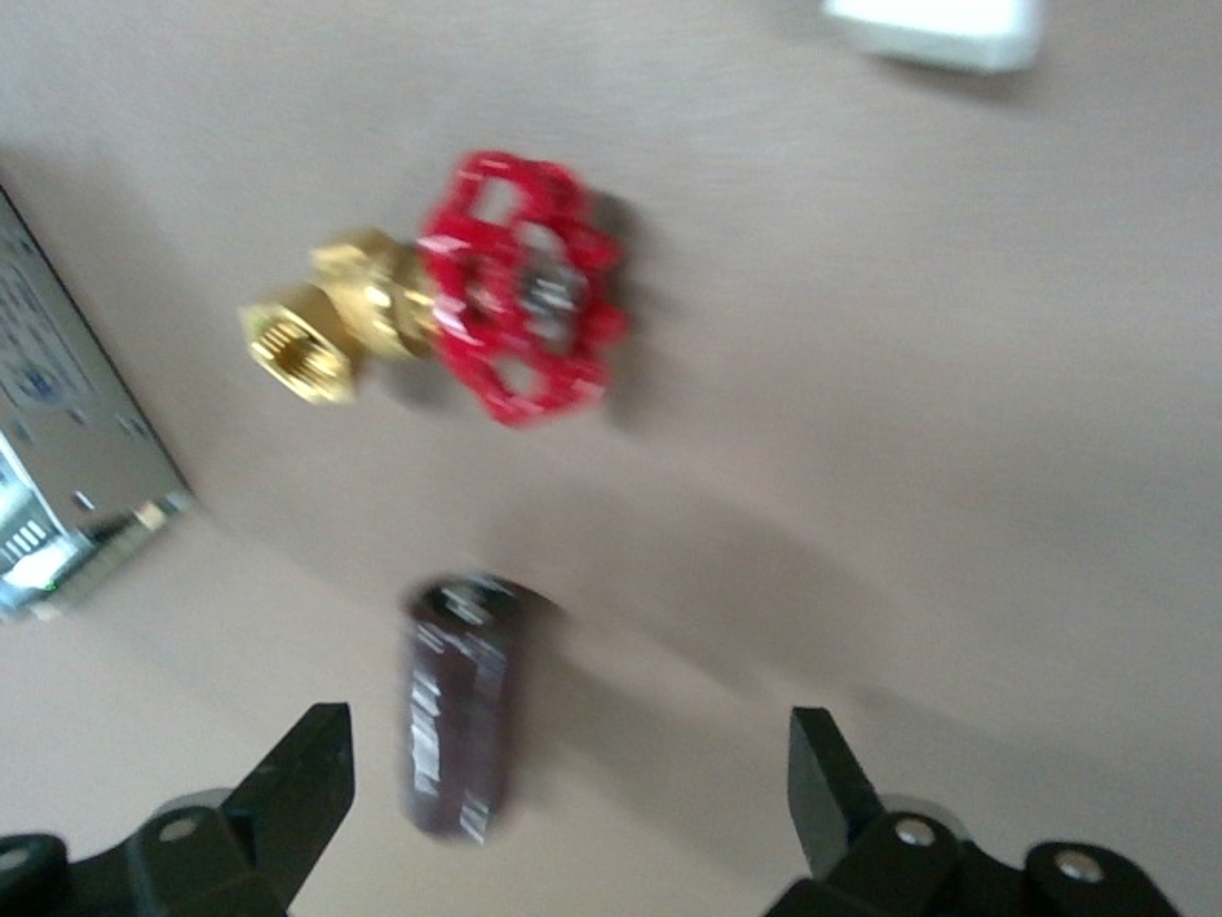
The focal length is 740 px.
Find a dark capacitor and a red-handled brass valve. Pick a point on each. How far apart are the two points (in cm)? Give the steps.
Dark capacitor: at (459, 717), depth ~ 17.7 cm
Red-handled brass valve: at (516, 287), depth ~ 12.6 cm
Offset across the image ~ 9.3 cm
Depth offset = 17.7 - 12.6 = 5.1 cm
Total distance = sqrt(offset across the image**2 + depth offset**2) = sqrt(9.3**2 + 5.1**2) = 10.6 cm
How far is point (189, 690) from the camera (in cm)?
25.3
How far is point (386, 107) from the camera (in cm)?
17.2
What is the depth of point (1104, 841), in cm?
15.6
